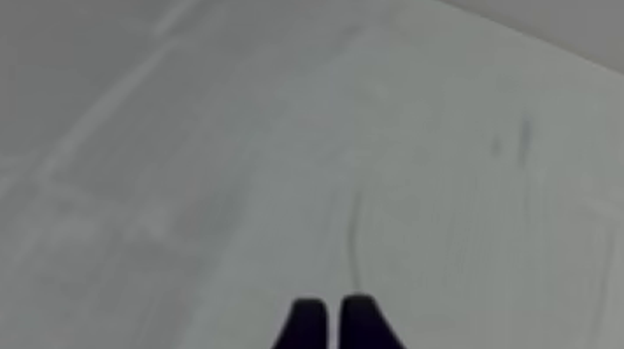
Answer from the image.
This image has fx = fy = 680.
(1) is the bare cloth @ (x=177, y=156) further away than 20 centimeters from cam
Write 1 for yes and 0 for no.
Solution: 1
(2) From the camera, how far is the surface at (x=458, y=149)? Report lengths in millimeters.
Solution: It's 483 millimeters away.
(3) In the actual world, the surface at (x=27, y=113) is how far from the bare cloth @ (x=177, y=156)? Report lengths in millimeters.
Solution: They're about 108 millimeters apart.
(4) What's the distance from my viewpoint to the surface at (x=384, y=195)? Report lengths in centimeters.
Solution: 42.9 centimeters, roughly.
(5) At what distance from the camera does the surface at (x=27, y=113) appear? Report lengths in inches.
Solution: It's about 16.4 inches away.
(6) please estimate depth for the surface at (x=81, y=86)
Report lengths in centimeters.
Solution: 44.7 centimeters, roughly.
